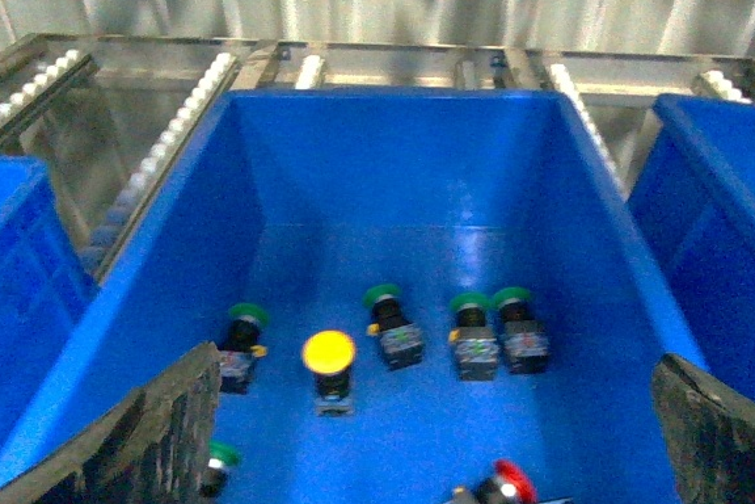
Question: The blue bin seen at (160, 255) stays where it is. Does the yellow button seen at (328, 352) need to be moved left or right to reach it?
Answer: left

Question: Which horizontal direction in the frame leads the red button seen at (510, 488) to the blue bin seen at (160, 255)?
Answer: left

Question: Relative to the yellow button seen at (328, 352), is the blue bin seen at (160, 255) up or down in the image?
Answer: up

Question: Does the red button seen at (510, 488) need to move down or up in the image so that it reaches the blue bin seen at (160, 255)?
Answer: up

